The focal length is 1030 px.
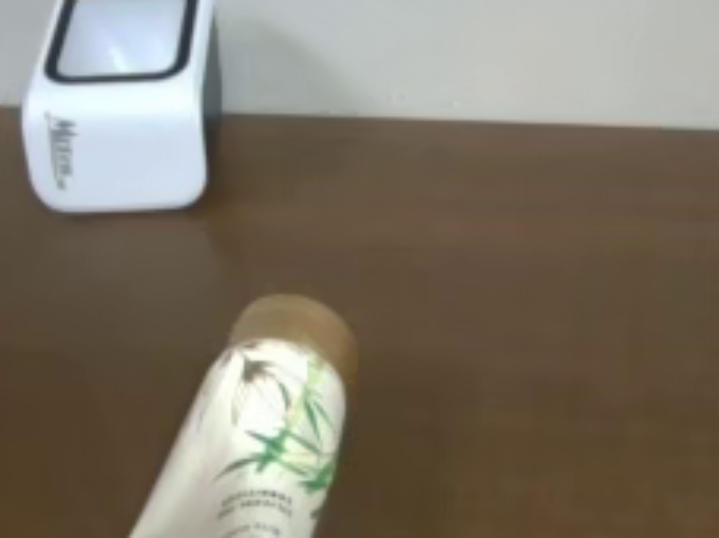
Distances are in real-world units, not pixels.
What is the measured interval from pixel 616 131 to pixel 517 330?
21.8 cm

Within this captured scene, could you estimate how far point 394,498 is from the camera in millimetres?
348

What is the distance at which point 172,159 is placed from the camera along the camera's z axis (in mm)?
522

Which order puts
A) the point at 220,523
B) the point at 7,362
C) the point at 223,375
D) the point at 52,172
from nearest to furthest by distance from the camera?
1. the point at 220,523
2. the point at 223,375
3. the point at 7,362
4. the point at 52,172

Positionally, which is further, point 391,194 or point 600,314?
point 391,194

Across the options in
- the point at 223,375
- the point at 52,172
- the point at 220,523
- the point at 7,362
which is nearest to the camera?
the point at 220,523

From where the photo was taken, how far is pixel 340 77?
62.5 cm

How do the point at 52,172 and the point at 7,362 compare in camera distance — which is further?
the point at 52,172

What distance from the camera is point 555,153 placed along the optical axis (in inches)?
22.67

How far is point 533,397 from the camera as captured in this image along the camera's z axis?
1.278 feet

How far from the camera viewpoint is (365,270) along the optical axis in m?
0.48

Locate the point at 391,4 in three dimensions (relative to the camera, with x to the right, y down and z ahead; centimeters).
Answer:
(2.0, -15.4, 59.6)

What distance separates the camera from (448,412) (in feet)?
1.26

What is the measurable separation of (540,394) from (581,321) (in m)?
0.05

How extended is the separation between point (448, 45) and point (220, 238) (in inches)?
7.47

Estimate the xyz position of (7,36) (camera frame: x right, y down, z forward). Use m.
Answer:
(-0.217, -0.145, 0.656)

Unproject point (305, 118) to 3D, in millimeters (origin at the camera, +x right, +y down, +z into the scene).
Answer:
(-31, -93, 635)

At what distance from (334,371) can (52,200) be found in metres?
0.25

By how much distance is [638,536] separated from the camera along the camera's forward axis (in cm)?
32.5

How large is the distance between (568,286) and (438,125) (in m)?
0.20

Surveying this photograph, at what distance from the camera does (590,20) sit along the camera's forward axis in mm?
576

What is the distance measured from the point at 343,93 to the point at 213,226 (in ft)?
0.50
